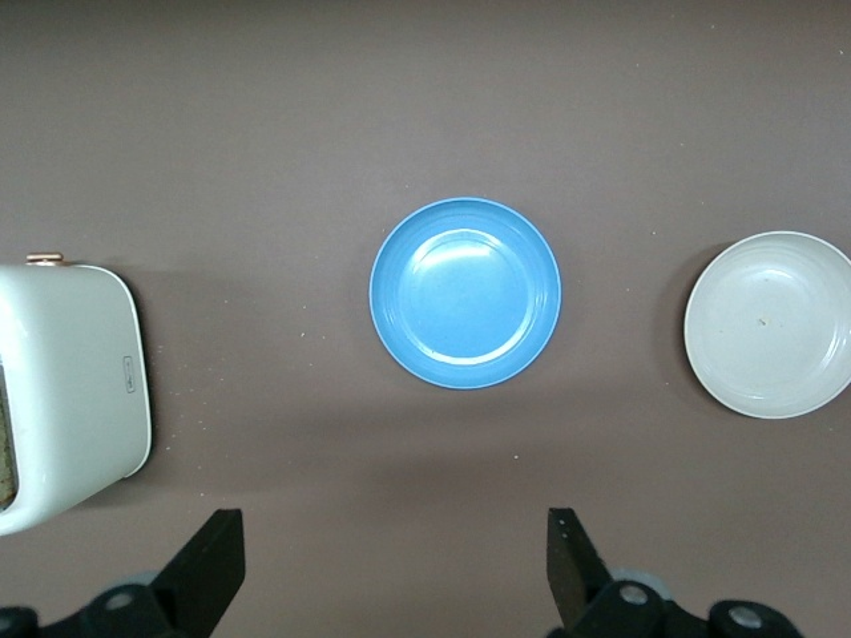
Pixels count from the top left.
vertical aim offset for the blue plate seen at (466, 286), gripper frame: Up 69 millimeters
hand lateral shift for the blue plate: Right 48 millimeters
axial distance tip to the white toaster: 271 millimeters
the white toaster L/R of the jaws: Left
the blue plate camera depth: 547 millimeters
